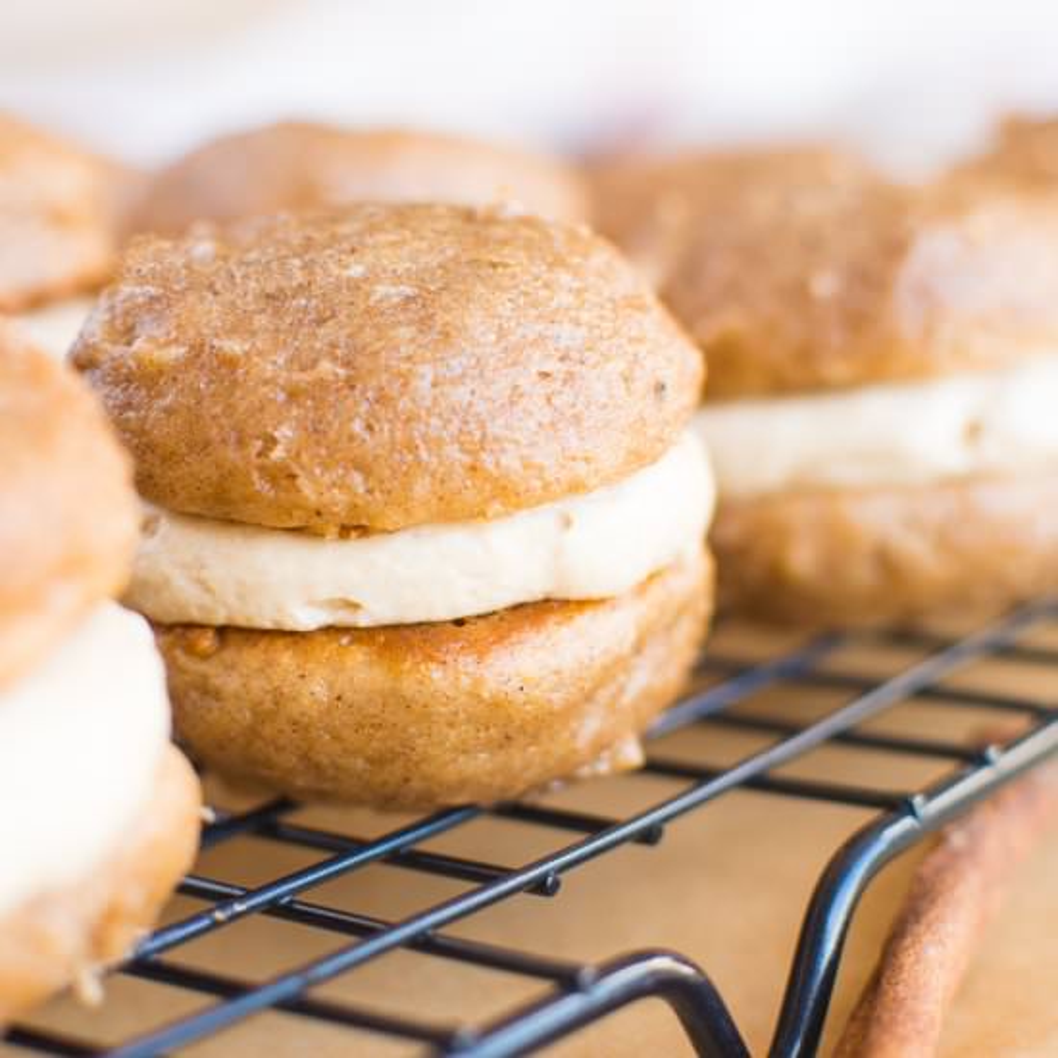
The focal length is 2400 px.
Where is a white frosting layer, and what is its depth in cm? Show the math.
Pixel: (428, 560)
Endpoints: (127, 595), (710, 514)
Size in the image = √((710 - 127)² + (595 - 514)²) = 589 px
Actual size ≈ 5.8 cm
Distance = focal length · actual size / size in the image = 2400 · 5.8 / 589 = 23.6 cm
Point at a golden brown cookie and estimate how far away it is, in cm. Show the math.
Pixel: (385, 366)
Endpoints: (79, 366), (697, 366)
Size in the image = 697 - 79 = 618 px
Actual size ≈ 6.1 cm
Distance = focal length · actual size / size in the image = 2400 · 6.1 / 618 = 23.7 cm
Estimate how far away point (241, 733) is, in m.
0.243
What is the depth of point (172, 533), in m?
0.238
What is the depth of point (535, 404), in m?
0.235
